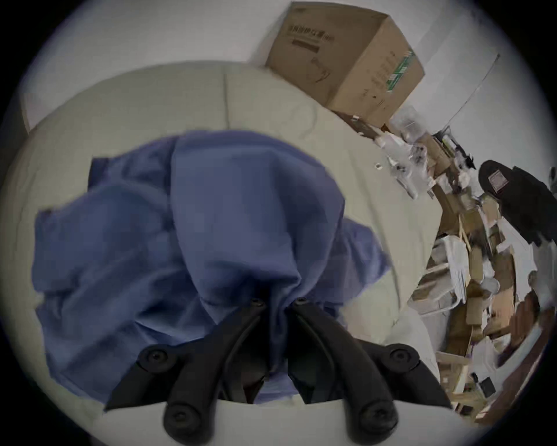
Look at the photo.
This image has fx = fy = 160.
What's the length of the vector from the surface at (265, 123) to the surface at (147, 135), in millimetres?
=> Looks like 197 mm.
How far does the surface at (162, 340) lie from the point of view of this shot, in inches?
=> Close to 3.6 in.
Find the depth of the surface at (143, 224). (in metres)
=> About 0.119 m.
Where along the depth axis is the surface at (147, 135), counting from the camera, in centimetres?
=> Roughly 16.3 cm from the viewpoint.
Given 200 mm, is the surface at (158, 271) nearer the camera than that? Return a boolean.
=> True
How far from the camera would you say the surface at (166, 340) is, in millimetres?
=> Roughly 93 mm.
